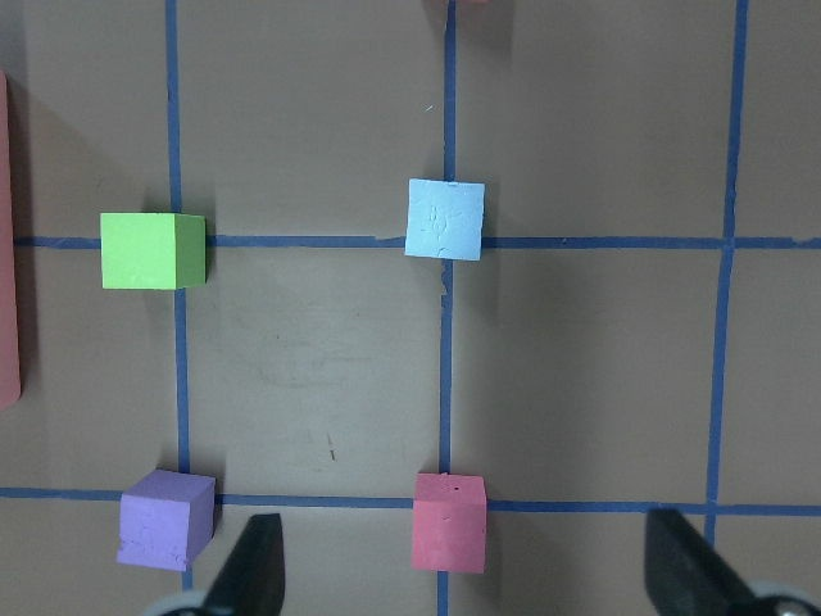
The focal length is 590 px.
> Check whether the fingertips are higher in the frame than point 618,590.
yes
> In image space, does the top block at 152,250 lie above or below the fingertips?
above
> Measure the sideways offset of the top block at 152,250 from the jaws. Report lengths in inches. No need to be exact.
left by 9 inches
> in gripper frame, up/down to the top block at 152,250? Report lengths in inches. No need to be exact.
up by 3 inches
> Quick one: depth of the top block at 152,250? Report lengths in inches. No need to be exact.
19 inches
